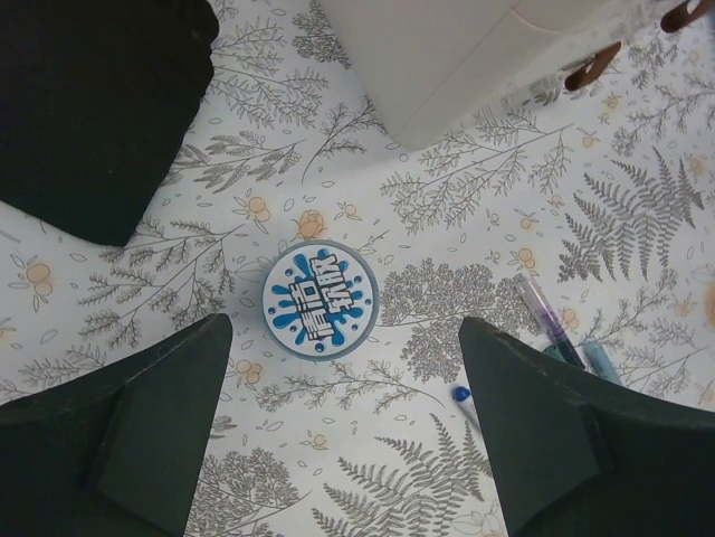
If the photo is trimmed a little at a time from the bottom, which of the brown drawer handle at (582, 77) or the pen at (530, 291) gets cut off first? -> The pen
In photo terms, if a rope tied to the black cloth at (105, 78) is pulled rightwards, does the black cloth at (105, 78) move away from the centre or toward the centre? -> Toward the centre
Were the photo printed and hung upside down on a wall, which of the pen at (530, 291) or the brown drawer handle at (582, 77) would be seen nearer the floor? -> The brown drawer handle
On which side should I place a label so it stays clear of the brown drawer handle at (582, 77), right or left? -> Left
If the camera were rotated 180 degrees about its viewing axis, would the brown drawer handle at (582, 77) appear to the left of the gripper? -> Yes
